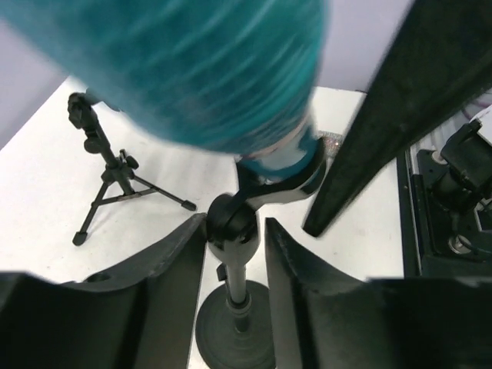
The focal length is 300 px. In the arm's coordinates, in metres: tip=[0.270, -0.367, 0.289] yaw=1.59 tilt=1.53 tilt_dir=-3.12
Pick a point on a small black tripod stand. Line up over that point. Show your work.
Small black tripod stand: at (120, 167)
Spot straight below the gripper: (234, 222)
Error right in the image ≈ -0.172 m
Error up in the image ≈ 0.192 m
Image right, in the arm's axes = (cos(yaw), sin(yaw)) = (cos(1.59), sin(1.59)) = (-0.019, 1.000)
Image up, in the arm's axes = (-sin(yaw), cos(yaw)) = (-1.000, -0.019)
Move = error right × image right + error up × image up = -0.172 × (-0.019, 1.000) + 0.192 × (-1.000, -0.019) = (-0.189, -0.176) m
New position = tip + move = (0.270, -0.367) + (-0.189, -0.176) = (0.081, -0.543) m
Length of the move = √((-0.189)² + (-0.176)²) = 0.258 m
Lined up to begin with (within 0.02 m)? 0.258 ≥ 0.02, so no
